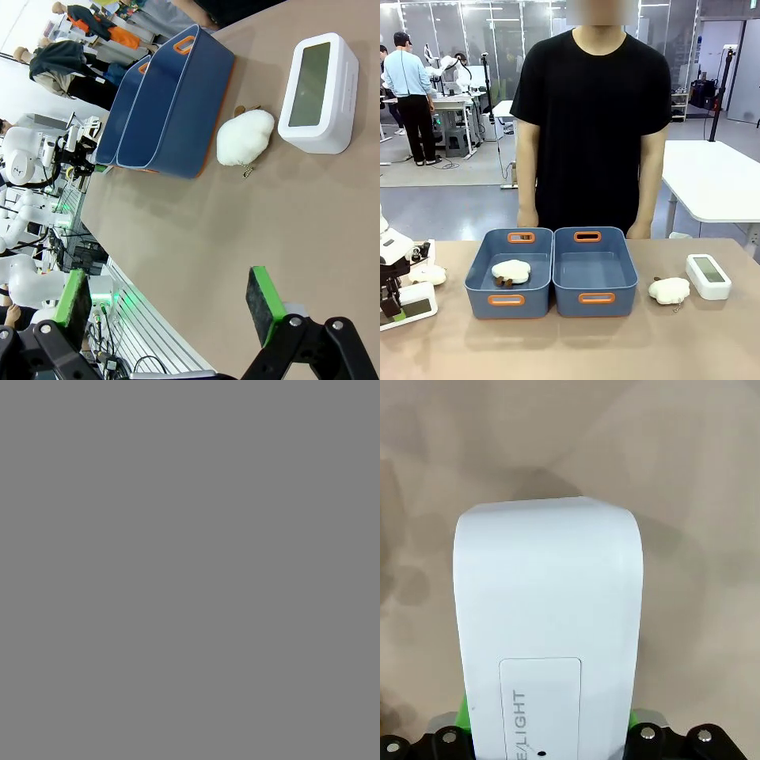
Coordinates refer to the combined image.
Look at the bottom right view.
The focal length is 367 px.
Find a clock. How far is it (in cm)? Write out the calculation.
Location: (548, 644)
Edge pixels: (462, 662), (637, 651)
Span in the image = √((637 − 462)² + (662 − 651)²) = 175 px
Actual span ≈ 4.4 cm
Distance from the camera = focal length × actual span ÷ span in the image = 367 × 4.4 ÷ 175 = 9.2 cm
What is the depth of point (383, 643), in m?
0.176
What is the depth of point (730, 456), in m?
0.139
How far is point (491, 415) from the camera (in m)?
0.141
